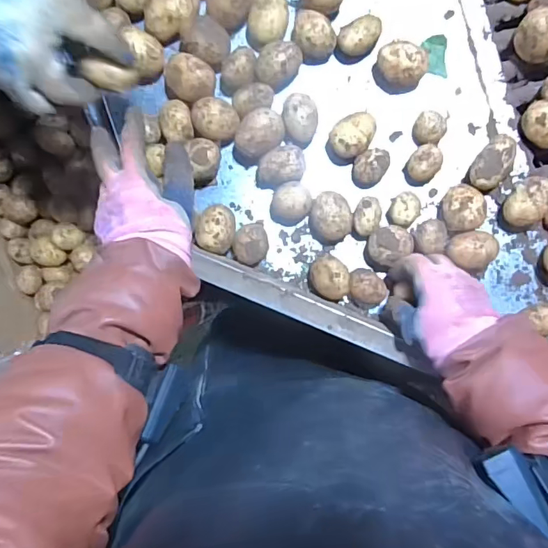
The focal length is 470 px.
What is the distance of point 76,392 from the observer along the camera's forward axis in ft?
1.119

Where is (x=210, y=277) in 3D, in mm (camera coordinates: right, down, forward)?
(-62, 4, 495)

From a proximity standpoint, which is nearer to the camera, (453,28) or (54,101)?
(54,101)

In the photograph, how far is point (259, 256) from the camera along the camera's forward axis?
51.9 centimetres

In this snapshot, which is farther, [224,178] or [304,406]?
[224,178]

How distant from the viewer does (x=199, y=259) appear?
49.6 cm

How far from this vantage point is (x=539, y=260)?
0.507 meters

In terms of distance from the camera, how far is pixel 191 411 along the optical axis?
48.2cm

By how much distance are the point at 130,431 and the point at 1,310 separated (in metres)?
0.471

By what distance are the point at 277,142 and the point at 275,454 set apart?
1.118 ft

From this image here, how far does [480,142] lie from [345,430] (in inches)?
15.03

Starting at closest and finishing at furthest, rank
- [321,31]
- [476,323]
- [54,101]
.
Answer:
[476,323], [54,101], [321,31]

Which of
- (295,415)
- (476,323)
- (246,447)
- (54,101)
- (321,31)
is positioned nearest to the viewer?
(246,447)

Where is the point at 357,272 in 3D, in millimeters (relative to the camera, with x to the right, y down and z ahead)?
(96, -1, 514)

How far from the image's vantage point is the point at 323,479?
23.0 centimetres

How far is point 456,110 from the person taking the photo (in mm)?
514

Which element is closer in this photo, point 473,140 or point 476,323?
point 476,323

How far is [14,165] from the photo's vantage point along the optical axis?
0.788 meters

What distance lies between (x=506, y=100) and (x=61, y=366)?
1.688 feet

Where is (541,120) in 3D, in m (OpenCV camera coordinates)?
(0.286, -0.164, 0.470)

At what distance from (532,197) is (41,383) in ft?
1.570

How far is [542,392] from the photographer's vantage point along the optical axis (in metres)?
0.336

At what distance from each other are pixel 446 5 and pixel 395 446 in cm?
48.9
